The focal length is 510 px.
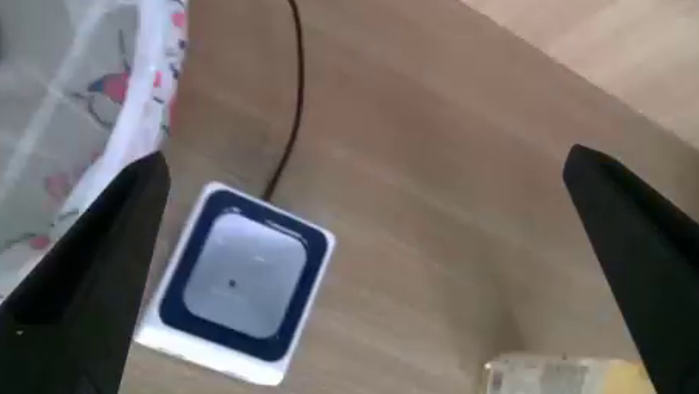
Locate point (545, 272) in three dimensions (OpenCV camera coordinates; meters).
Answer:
(0.183, 0.071, 0.483)

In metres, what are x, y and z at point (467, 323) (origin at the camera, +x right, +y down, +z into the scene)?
(0.101, 0.109, 0.440)

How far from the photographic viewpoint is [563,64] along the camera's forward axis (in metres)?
0.524

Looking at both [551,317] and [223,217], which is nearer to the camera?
[223,217]

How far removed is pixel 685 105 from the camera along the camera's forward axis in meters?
0.523

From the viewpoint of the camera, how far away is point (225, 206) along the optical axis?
31.3 centimetres

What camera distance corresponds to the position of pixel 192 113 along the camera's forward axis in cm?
37.6

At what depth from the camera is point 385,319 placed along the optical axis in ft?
1.348

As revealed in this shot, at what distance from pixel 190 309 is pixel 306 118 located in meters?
0.185

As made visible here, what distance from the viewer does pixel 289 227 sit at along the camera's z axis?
0.328 m

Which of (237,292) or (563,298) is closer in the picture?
(237,292)

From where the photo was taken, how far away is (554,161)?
1.678ft

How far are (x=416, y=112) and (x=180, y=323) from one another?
272 millimetres

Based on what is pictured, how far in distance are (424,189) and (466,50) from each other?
0.146 meters

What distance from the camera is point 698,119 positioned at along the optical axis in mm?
536

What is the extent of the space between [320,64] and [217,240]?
0.190 m

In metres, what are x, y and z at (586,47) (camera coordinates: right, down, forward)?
(0.229, -0.145, 0.496)

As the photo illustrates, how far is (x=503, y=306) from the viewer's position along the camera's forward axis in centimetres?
45.7

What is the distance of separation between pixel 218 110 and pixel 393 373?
0.816 feet

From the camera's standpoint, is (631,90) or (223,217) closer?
(223,217)

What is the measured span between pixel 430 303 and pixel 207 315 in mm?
200
